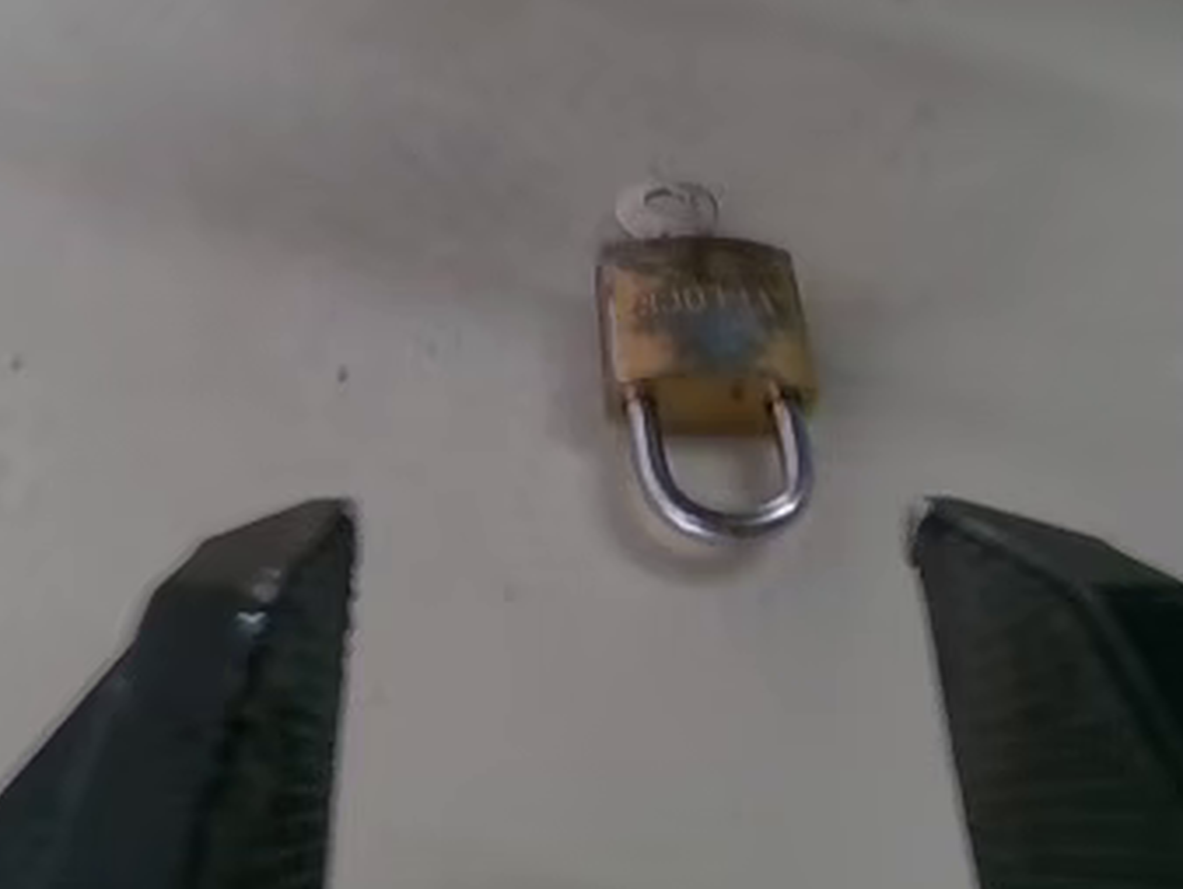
- How wide is the padlock from the gripper's point of view in centimeters? Number only.
= 2.4
- What's the depth of the padlock in this frame in centimeters? Number only.
= 16.0
